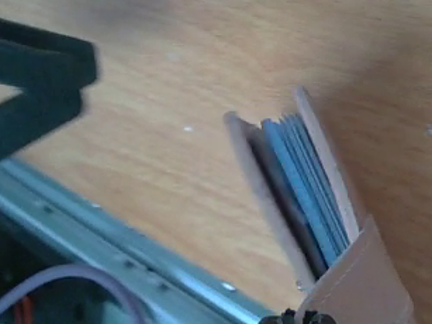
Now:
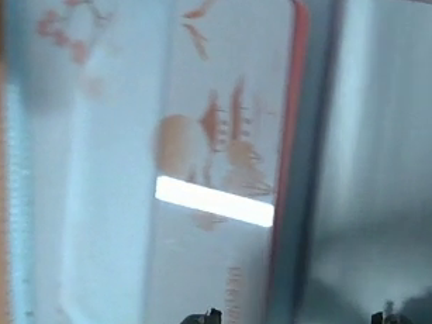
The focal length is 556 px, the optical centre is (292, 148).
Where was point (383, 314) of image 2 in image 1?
on the gripper
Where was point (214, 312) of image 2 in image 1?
on the gripper
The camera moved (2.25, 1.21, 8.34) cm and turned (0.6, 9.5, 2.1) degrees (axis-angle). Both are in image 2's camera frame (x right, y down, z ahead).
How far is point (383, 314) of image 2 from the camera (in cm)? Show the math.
Same point in image 1: it moves with the camera, so can't triangulate
Depth by eye: about 9.7 cm
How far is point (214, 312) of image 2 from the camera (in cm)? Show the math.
Same point in image 1: it moves with the camera, so can't triangulate
Depth by eye: about 10.6 cm
